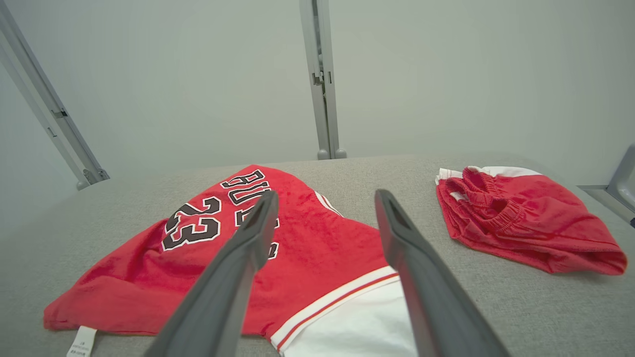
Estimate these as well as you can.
Q1. What distance is the spot at x=510, y=310 from the camera at?
A: 4 centimeters
B: 23 centimeters
C: 7 centimeters
D: 12 centimeters
A1. B

Q2. What distance is the garment at pixel x=318, y=247 from the camera at?
A: 29 centimeters
B: 44 centimeters
A2. A

Q3. What distance is the spot at x=143, y=291 from the camera at?
A: 54 centimeters
B: 27 centimeters
C: 112 centimeters
A3. B

